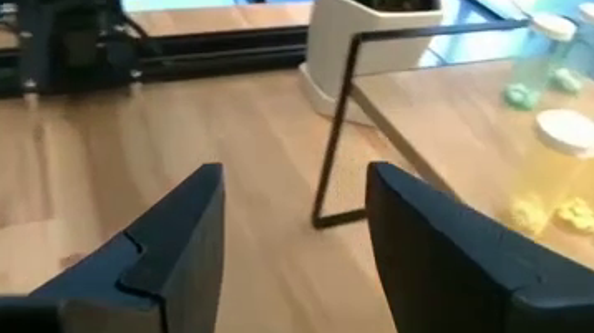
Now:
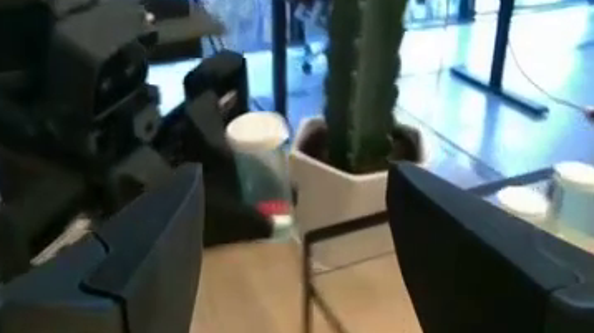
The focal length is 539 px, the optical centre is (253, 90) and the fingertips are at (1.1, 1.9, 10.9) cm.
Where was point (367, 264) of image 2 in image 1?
[400, 75]
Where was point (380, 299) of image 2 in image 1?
[413, 103]
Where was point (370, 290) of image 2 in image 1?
[405, 96]
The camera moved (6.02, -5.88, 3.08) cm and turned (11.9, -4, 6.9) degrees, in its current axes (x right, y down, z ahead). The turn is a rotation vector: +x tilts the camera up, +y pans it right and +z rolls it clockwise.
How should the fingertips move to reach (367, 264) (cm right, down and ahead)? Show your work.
Match in image 1: (400, 75)
Lens distortion: small
Corrected for the turn = (400, 75) rotated by (-11.9, 4, -6.9) degrees = (447, 168)
Shift in y = 168 - 264 = -96 px
Pixels from centre = 168 - 90 = 78 px
Depth = (focal length * move down - pixels from centre * move ahead) / shift = (539 * (-5.88) - 78 * 3.08) / (-96) = (-3169.32 - 240.24) / (-96) = -3409.56 / (-96) = 35.5 cm
Right of the camera = (x - centre x) * depth / focal length = (367 - 253) * 35.5 / 539 = 7.5 cm
Down from the camera = (y - centre y) * depth / focal length = (264 - 90) * 35.5 / 539 = 11.5 cm
From the fingertips = (right, down, depth) - fingertips = (7.5, 11.5, 35.5) - (1.1, 1.9, 10.9) = (6.4, 9.6, 24.6) cm
Would closing now pinch that exact spot? no
